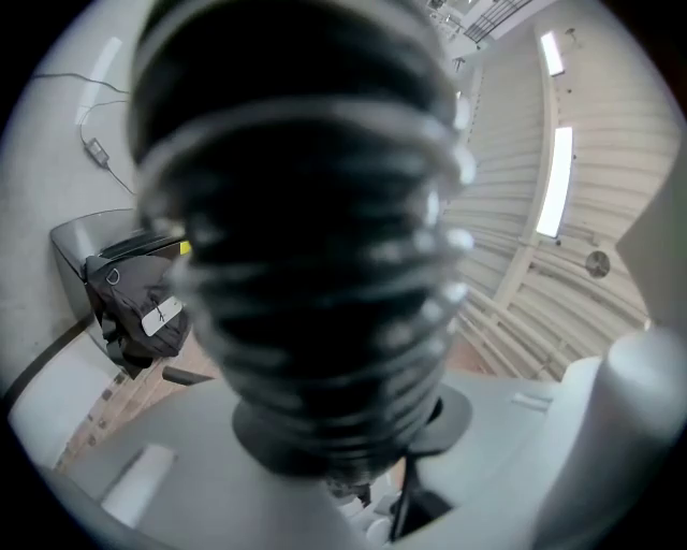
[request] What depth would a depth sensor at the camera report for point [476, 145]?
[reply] about 2.00 m
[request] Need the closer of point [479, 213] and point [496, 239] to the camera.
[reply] point [496, 239]
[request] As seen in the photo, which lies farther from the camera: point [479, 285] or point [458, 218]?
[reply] point [458, 218]
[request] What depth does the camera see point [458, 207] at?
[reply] about 2.37 m
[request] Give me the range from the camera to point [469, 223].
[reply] about 2.08 m
